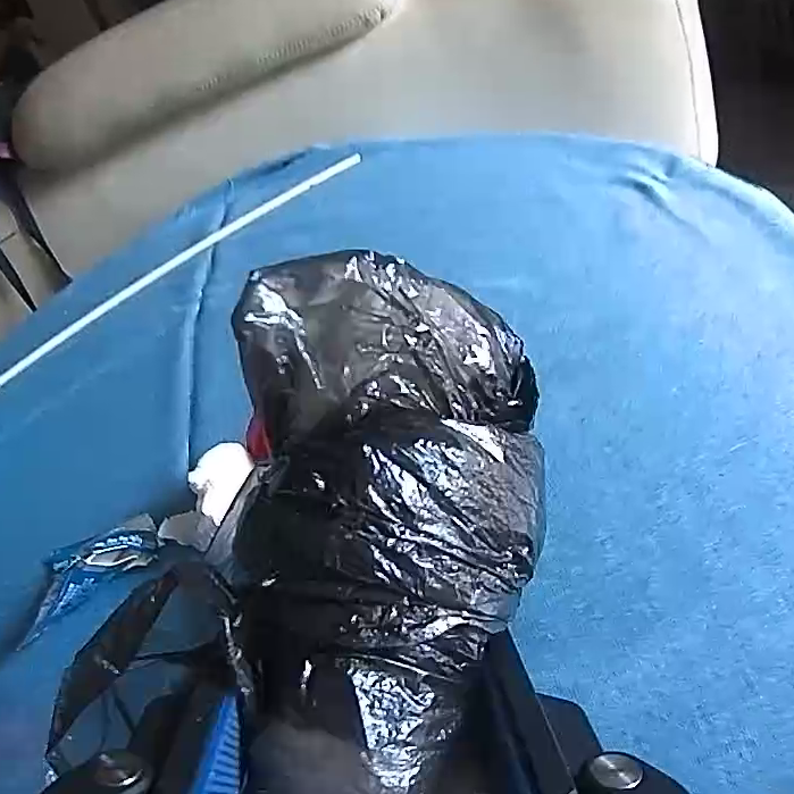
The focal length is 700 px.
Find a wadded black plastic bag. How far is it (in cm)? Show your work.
Location: (391, 520)
Edge pixels: (241, 604), (516, 601)
Apparent size = √((516 - 241)² + (604 - 601)²) = 275 px
True size ≈ 4.1 cm
Depth = focal length × true size / apparent size = 700 × 4.1 / 275 = 10.4 cm
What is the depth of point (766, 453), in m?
0.27
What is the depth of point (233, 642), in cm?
9.8
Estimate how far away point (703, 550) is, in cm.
25.3
